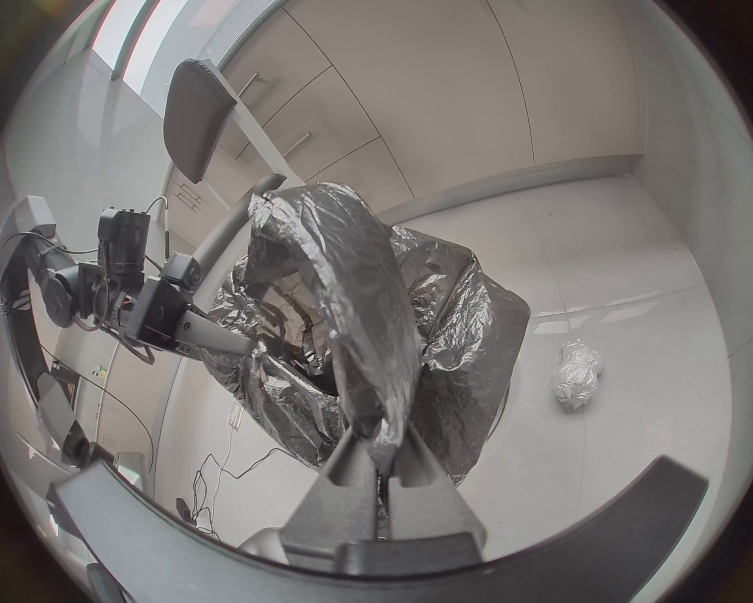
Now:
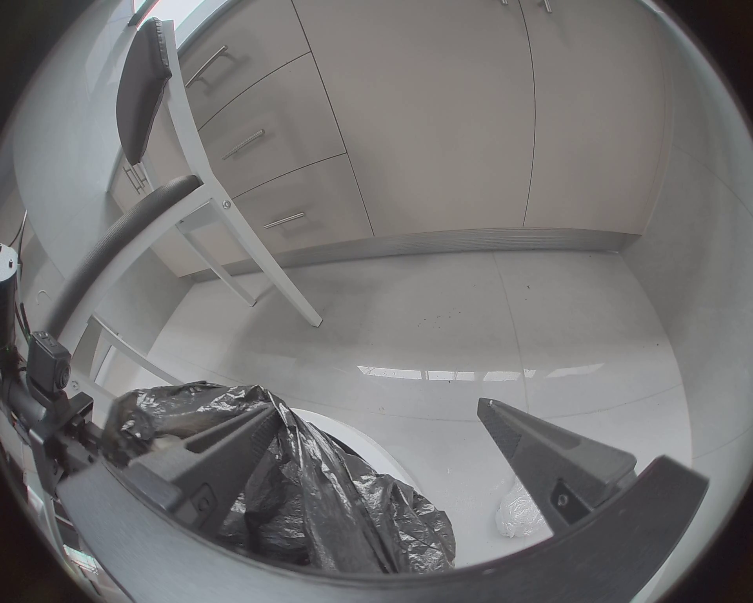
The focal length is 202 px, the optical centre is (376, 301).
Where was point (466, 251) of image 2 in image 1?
[493, 196]
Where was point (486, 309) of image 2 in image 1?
[517, 237]
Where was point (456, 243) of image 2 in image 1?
[483, 190]
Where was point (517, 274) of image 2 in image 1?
[540, 206]
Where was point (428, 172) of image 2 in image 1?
[447, 137]
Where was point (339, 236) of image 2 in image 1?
[386, 203]
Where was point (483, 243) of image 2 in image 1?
[506, 186]
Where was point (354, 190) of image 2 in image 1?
[392, 164]
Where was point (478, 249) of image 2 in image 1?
[503, 193]
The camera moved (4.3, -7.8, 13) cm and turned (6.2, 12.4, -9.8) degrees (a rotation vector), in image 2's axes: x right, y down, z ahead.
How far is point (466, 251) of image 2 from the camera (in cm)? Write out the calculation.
Same point in image 1: (493, 196)
Lens distortion: too large to triangulate
Depth: about 56.9 cm
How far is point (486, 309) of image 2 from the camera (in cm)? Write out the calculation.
Same point in image 1: (517, 237)
Lens distortion: too large to triangulate
Depth: about 43.0 cm
